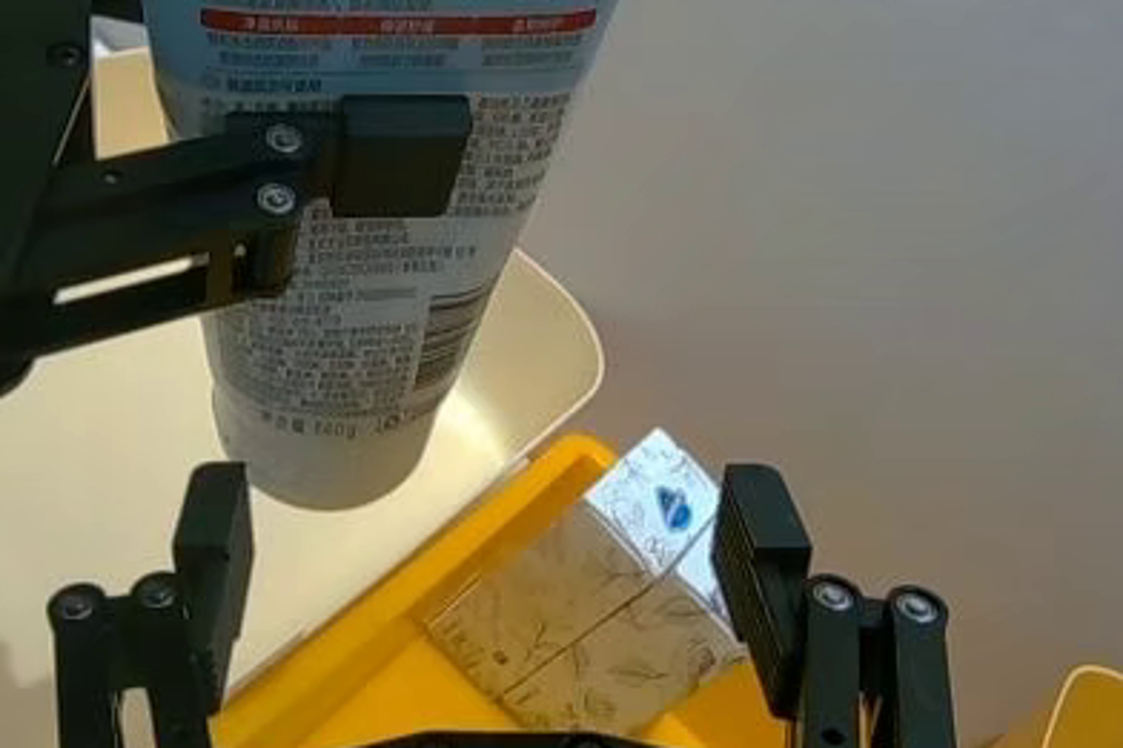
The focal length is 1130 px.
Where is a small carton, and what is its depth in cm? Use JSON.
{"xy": [646, 517], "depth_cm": 36.7}
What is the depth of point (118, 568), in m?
0.39
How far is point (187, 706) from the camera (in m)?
0.14
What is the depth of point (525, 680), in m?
0.40
